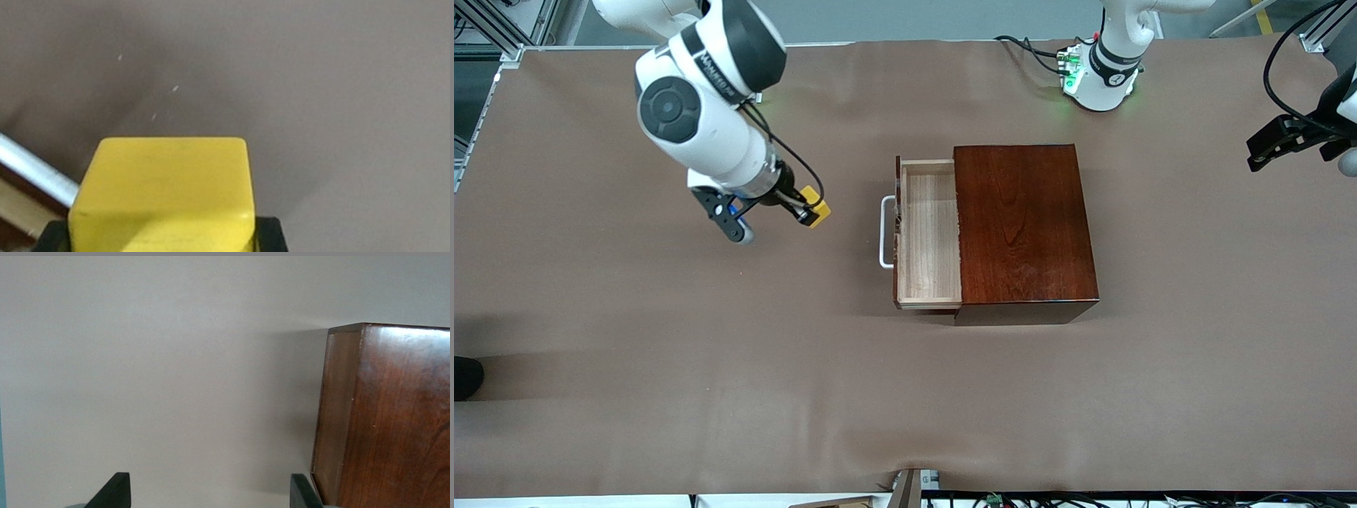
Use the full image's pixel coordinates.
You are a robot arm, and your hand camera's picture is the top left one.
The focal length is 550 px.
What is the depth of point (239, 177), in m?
0.162
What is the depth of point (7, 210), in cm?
33.5
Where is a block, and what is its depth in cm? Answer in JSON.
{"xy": [163, 247], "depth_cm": 14.3}
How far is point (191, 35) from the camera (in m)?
0.461
